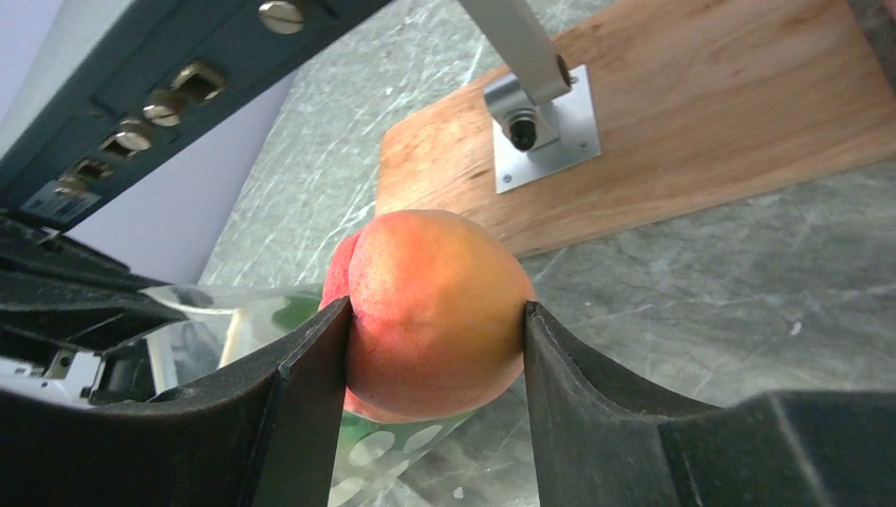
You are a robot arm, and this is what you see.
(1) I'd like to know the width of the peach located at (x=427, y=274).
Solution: 5.7 cm
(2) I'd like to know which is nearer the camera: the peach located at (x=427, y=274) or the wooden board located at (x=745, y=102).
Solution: The peach
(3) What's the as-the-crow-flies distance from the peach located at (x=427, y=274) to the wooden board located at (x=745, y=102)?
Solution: 29.6 cm
